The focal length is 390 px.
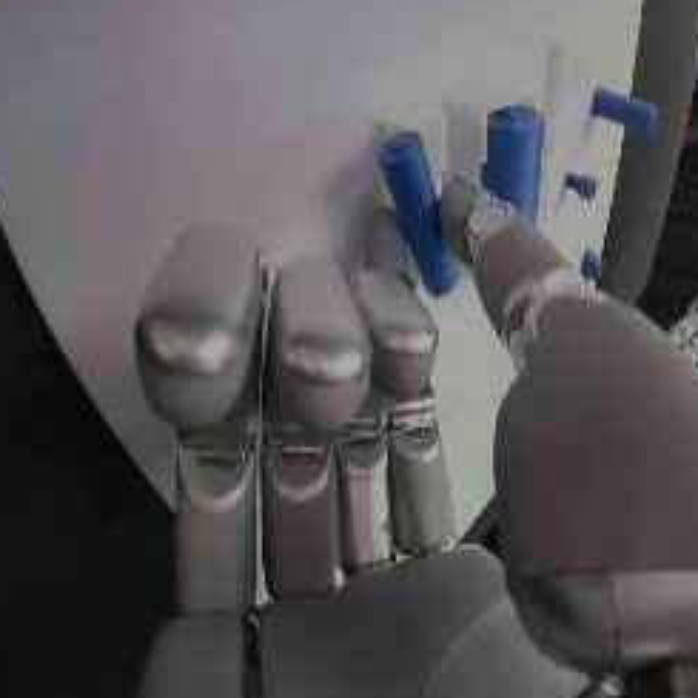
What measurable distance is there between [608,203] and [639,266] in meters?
0.333

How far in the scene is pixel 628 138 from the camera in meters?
0.270

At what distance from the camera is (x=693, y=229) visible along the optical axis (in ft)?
3.694

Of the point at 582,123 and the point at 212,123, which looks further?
the point at 582,123

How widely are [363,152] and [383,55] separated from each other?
0.027m

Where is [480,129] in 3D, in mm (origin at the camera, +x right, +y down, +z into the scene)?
(54, -77, 149)

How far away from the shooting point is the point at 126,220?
9.2 centimetres

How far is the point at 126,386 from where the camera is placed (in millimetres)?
108

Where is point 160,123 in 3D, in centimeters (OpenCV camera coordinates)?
(-5.0, -4.4, 8.7)

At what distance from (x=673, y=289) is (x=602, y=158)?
3.845 feet

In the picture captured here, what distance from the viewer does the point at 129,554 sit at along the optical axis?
0.132 m

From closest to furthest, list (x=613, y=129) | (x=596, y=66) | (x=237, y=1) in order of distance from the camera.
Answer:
(x=237, y=1) → (x=596, y=66) → (x=613, y=129)

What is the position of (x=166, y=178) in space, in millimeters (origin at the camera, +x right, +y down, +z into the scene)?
(-49, -34, 94)

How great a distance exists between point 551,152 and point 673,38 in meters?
0.316

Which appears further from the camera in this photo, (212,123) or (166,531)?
(166,531)

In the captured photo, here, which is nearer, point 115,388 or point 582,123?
point 115,388

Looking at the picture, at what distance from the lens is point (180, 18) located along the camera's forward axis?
78 mm

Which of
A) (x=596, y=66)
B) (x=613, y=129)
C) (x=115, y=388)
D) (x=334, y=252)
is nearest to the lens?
(x=115, y=388)

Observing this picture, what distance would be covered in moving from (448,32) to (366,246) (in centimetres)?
7.2

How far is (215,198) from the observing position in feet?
0.340

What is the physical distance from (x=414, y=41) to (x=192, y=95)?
76mm

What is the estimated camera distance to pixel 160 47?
3.11 inches

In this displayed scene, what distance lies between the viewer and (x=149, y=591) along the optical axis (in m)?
0.142
